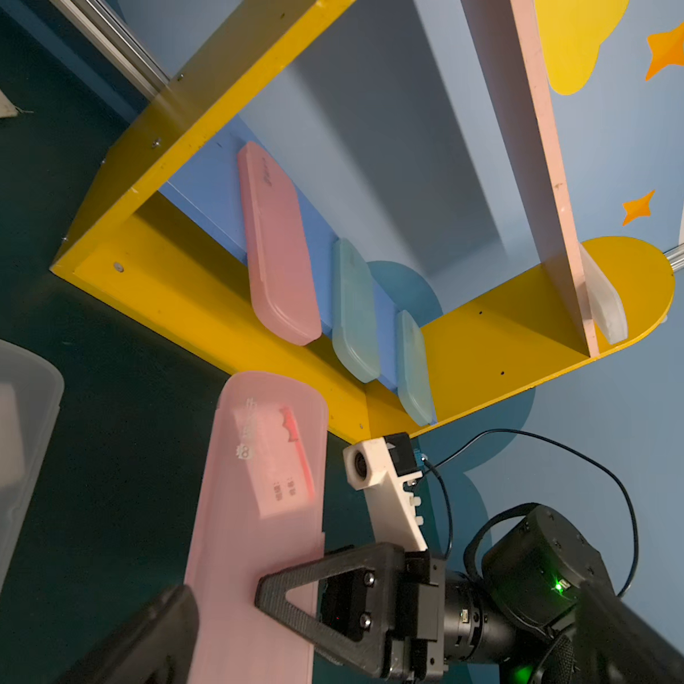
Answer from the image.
> to get to the pink case located at (281, 279), which way does the gripper go and how far on each axis
Report lengths in mm.
Left 93 mm, up 3 mm and forward 277 mm.
